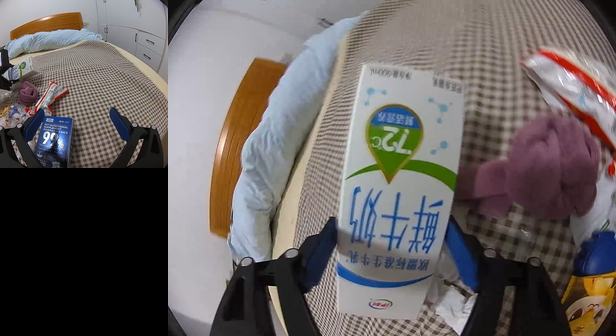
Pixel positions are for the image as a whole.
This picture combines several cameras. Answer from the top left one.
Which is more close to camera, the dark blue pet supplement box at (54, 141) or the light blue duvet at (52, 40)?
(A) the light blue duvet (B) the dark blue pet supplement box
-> B
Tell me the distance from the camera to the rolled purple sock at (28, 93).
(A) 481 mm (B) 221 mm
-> B
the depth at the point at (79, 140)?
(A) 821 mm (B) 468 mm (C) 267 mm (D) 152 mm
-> D
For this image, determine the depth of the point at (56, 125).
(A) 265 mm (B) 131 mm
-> B
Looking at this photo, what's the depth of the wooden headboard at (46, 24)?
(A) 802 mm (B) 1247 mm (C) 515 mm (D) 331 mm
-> B
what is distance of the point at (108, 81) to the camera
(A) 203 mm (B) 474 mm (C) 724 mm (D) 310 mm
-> D
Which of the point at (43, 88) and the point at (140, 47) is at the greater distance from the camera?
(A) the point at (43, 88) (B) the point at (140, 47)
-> B
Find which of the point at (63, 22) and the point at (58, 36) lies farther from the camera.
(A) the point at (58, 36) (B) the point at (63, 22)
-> B
